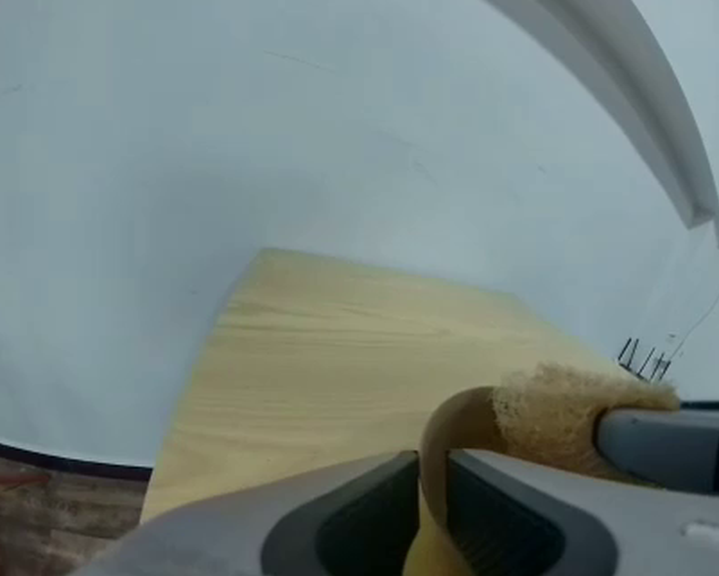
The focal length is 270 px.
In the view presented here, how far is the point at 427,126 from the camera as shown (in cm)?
43.4

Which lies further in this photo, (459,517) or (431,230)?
(431,230)

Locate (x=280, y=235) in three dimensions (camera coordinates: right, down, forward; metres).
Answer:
(-0.133, -0.087, 0.463)

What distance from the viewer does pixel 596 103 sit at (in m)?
0.442

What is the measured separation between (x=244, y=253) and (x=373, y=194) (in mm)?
239

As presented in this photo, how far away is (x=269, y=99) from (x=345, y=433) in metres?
0.451

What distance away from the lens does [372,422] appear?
0.174 metres

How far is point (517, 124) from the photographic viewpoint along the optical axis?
0.451 metres

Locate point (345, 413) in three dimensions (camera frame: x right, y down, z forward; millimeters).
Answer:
(-12, 86, 178)

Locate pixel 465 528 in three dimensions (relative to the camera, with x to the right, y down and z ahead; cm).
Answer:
(3.3, 8.6, 7.0)

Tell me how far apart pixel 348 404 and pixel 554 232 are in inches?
26.82

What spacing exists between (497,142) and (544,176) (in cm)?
15.9

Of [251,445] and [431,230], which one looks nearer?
[251,445]

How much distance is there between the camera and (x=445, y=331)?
31.7 centimetres

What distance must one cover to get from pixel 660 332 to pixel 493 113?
1.645 metres

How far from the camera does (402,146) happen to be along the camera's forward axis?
1.451 feet

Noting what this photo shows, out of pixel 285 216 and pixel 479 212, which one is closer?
pixel 285 216

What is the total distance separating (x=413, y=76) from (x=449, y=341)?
0.434 meters

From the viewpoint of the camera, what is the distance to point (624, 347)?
97.6cm

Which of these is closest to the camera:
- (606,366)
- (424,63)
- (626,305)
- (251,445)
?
(251,445)

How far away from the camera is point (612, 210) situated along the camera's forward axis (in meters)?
0.587

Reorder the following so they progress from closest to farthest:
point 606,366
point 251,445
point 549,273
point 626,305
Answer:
point 251,445, point 606,366, point 549,273, point 626,305

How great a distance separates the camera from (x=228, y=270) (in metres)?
0.463
